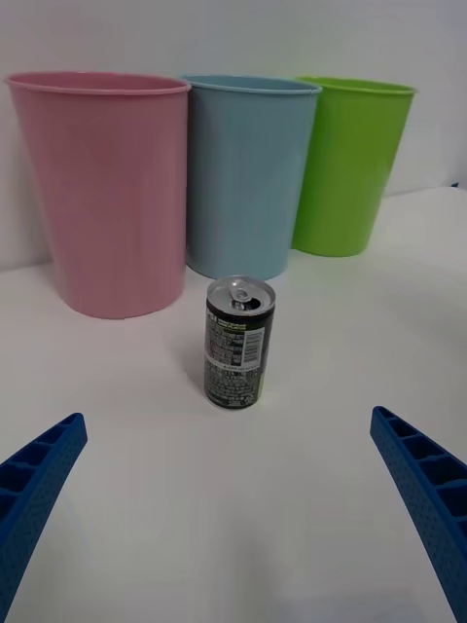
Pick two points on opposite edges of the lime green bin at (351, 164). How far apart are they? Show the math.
Physical size ≈ 26.3 cm
Edges: (347, 256), (356, 80)
Size in pixels = √((356 − 347)² + (256 − 80)²) = 176 px
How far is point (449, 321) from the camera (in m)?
0.46
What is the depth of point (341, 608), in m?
0.21
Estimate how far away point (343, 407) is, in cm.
33.5
